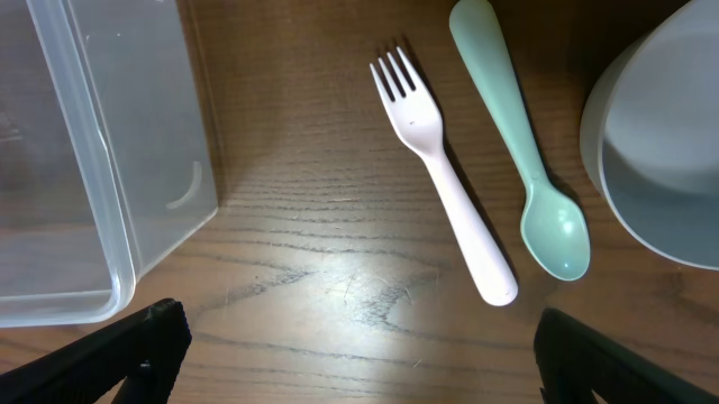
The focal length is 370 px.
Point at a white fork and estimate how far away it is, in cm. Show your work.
Position in the image: (443, 178)
Edges: (386, 53), (503, 305)
Size in pixels = sqrt((503 - 386)^2 + (305 - 53)^2) = 278 px
Real size ≈ 16.2 cm
Depth = focal length * real size / size in pixels = 370 * 16.2 / 278 = 21.6 cm
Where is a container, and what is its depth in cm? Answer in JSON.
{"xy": [91, 146], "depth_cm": 12.7}
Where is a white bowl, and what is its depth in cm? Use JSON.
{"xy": [664, 146], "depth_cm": 18.8}
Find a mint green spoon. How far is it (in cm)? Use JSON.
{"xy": [522, 146], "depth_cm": 19.2}
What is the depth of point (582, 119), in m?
0.190
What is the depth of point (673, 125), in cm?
18.4
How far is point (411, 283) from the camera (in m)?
0.230
